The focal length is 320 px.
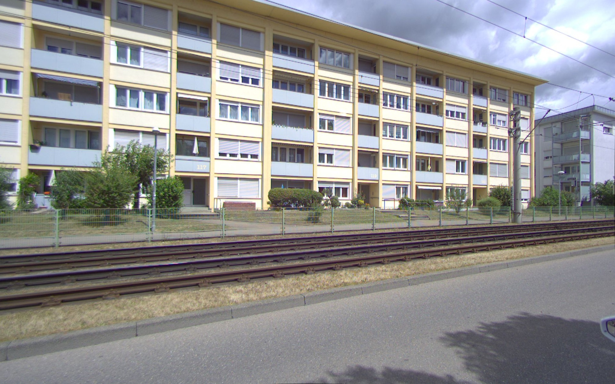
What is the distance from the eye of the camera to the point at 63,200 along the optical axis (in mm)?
13378

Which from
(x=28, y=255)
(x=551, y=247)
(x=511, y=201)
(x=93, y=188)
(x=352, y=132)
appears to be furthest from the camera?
(x=352, y=132)

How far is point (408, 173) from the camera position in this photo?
28977mm

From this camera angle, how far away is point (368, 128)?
28402 millimetres

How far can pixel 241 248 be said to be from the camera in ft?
30.5

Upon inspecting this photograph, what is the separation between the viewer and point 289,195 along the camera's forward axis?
21576 mm

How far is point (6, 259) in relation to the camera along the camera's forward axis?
7.88 meters

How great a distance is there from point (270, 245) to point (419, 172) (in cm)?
2287

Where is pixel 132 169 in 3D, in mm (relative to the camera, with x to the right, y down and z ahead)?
(-8772, -1173, 15613)

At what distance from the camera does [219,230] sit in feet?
41.6

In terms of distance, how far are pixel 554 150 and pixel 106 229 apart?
187 ft

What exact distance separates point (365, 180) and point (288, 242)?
1904 cm

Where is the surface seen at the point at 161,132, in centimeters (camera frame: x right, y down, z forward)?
(-969, -392, 2064)

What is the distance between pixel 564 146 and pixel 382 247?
5175 centimetres

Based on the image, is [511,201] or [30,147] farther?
[511,201]

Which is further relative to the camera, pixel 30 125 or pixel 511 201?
pixel 511 201

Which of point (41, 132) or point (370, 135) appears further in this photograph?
point (370, 135)

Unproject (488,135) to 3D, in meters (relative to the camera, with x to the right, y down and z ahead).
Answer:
(19.20, -6.11, 33.87)

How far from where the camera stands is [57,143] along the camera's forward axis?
19.0 meters

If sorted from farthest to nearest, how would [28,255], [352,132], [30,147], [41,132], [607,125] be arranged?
[607,125] > [352,132] > [41,132] > [30,147] > [28,255]

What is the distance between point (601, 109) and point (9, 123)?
6302cm

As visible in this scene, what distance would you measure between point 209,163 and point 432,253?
16605 mm

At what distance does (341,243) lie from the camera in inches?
445
